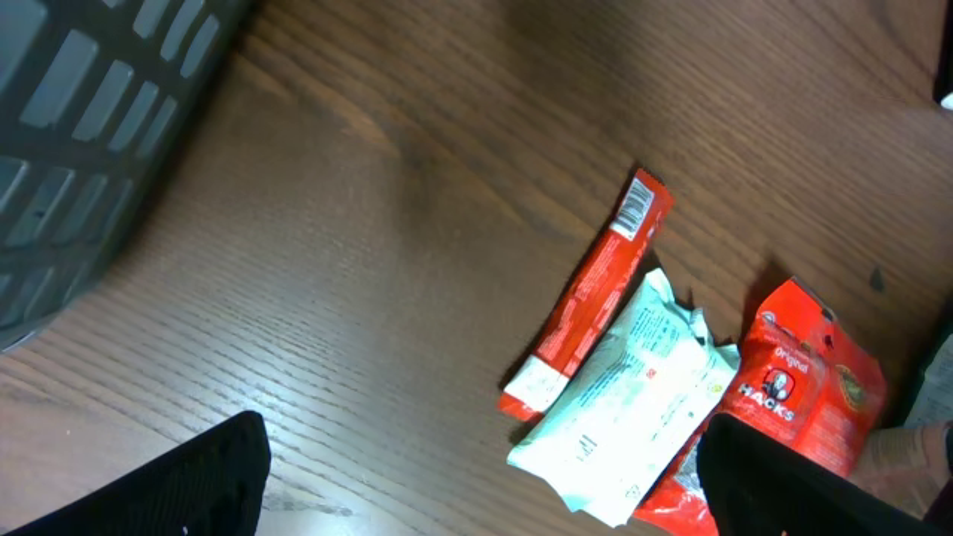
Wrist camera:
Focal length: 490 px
Using the camera axes x right, y up, z forward, what are the x, y, z coordinates of the red snack pouch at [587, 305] in cm?
=> [5.9, -2.0, 26.8]
What are the coordinates, in cm, of the packet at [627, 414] in a camera-centered frame with axes x right, y up, z forward?
=> [7.9, -7.8, 25.9]
